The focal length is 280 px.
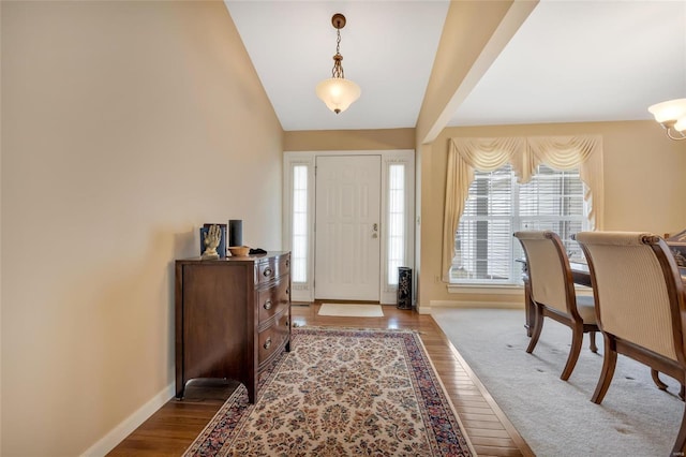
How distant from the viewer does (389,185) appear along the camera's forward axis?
3920 mm

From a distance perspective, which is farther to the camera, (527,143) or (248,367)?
(527,143)

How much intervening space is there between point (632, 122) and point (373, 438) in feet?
15.8

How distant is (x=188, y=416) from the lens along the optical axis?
1.56m

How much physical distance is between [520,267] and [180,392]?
404 cm

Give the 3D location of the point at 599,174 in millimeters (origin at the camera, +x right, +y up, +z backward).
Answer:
(3285, 693, -3619)

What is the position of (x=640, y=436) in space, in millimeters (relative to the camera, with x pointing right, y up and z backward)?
(1504, -1048, -1430)

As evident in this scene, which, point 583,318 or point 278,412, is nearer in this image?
point 278,412

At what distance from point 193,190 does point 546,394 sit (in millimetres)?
2672

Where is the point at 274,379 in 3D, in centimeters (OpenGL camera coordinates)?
(-47, -103, -194)

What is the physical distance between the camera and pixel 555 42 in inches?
100

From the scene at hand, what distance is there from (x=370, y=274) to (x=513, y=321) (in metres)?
1.79

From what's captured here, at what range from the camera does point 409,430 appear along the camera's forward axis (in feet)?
4.71

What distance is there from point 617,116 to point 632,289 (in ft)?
10.8

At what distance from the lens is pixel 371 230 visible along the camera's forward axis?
3941 mm

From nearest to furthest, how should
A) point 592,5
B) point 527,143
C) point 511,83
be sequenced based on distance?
point 592,5 < point 511,83 < point 527,143

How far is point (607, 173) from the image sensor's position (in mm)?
3650

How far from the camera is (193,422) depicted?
152cm

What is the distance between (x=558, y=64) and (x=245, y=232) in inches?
140

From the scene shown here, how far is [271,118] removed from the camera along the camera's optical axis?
3521mm

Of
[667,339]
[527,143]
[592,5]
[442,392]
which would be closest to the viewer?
[667,339]

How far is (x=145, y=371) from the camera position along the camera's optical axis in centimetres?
154
